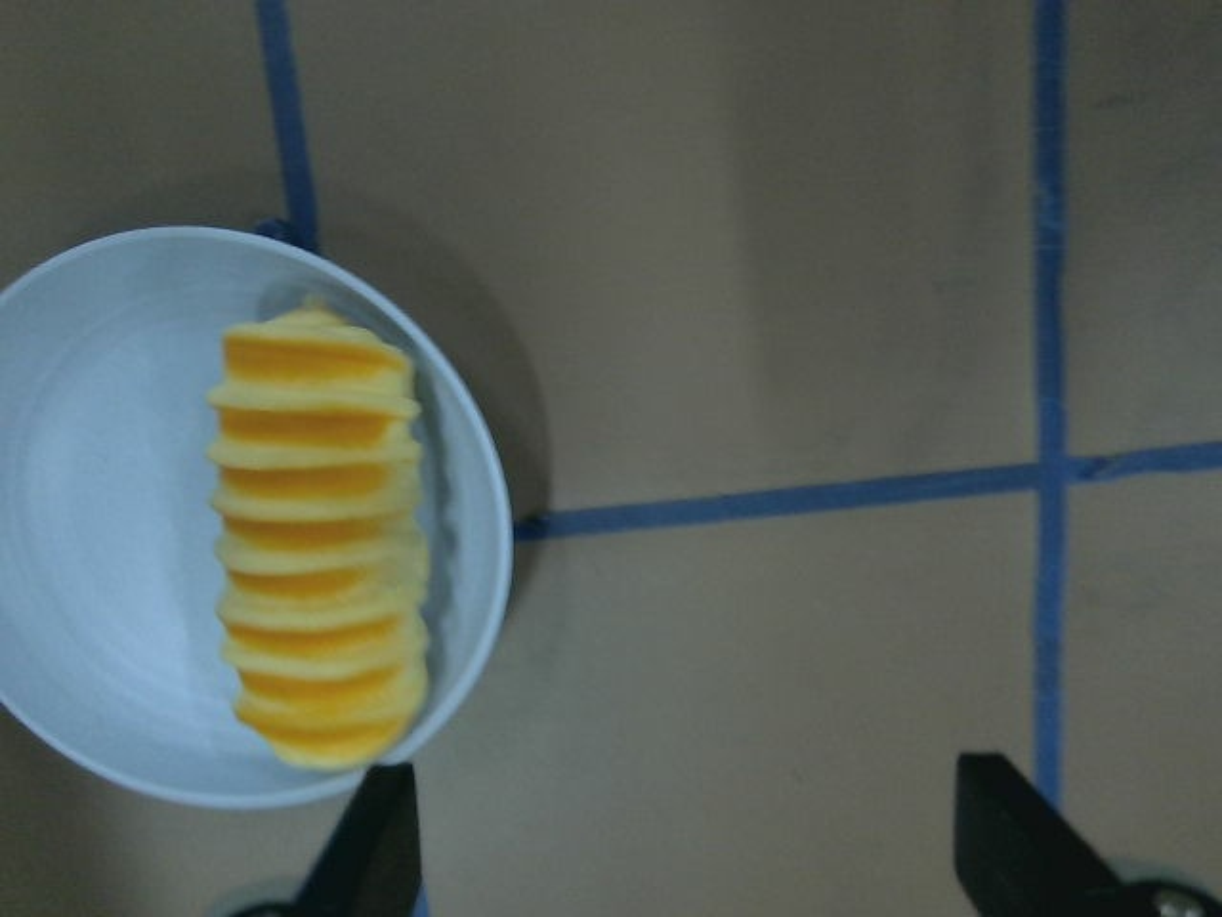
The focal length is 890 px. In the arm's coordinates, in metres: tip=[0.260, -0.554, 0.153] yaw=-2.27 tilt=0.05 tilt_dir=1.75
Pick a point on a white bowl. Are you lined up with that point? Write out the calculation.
White bowl: at (111, 669)
Going straight down, the gripper lands at: (663, 553)
Error right in the picture ≈ -0.201 m
Error up in the picture ≈ -0.040 m
Picture right, in the arm's axes = (cos(yaw), sin(yaw)) = (cos(-2.27), sin(-2.27)) = (-0.644, -0.765)
Picture up, in the arm's axes = (-sin(yaw), cos(yaw)) = (0.765, -0.644)
Move = error right × picture right + error up × picture up = -0.201 × (-0.644, -0.765) + (-0.040) × (0.765, -0.644) = (0.099, 0.180) m
Target = tip + move = (0.260, -0.554) + (0.099, 0.180) = (0.359, -0.374) m
Distance to move = √(0.099² + 0.180²) = 0.205 m
Lined up (within 0.02 m)? 0.205 ≥ 0.02, so no
